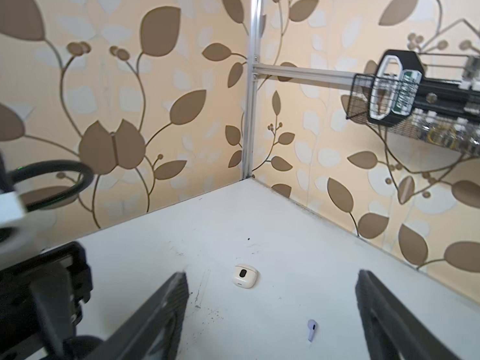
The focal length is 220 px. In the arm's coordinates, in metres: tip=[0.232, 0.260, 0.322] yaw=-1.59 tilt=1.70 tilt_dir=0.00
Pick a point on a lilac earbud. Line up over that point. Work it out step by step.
Lilac earbud: pixel (310, 322)
Where the gripper would land: below the image
Error right in the image ≈ 0.102 m
Error up in the image ≈ 0.210 m
Image right, in the arm's axes = (cos(yaw), sin(yaw)) = (cos(-1.59), sin(-1.59)) = (-0.019, -1.000)
Image up, in the arm's axes = (-sin(yaw), cos(yaw)) = (1.000, -0.019)
Move = error right × image right + error up × image up = 0.102 × (-0.019, -1.000) + 0.210 × (1.000, -0.019) = (0.208, -0.106) m
Target = tip + move = (0.232, 0.260) + (0.208, -0.106) = (0.440, 0.154) m
Length of the move = √(0.208² + (-0.106)²) = 0.233 m
Already lined up (within 0.02 m)? 0.233 ≥ 0.02, so no
